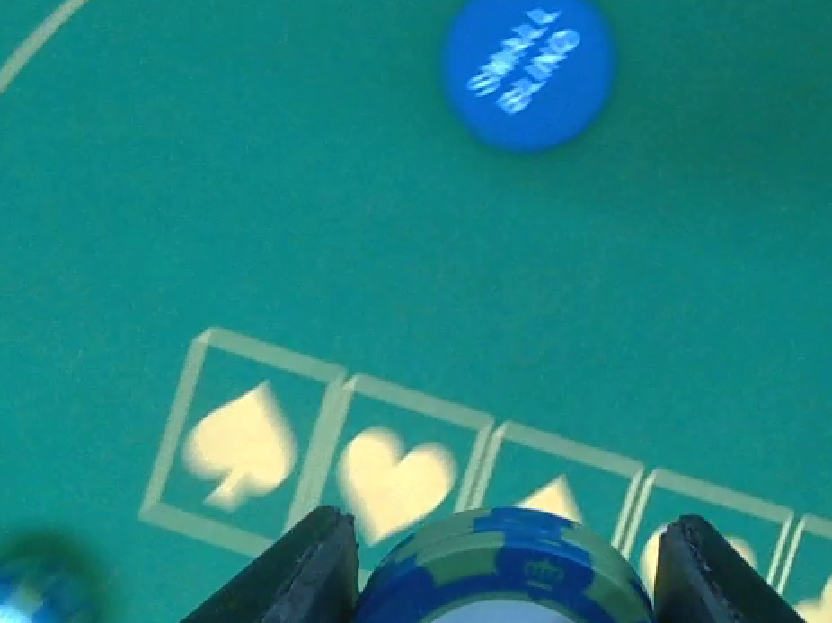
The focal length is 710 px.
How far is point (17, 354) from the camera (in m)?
0.205
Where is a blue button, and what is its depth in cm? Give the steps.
Location: (529, 56)
Edge pixels: (444, 64), (613, 64)
Size in pixels = 613 - 444 = 169 px
Actual size ≈ 4.8 cm
Depth = focal length × actual size / size in pixels = 710 × 4.8 / 169 = 20.2 cm
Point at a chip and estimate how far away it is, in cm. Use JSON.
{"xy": [500, 622], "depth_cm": 7.5}
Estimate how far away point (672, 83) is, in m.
0.202
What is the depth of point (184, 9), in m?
0.205
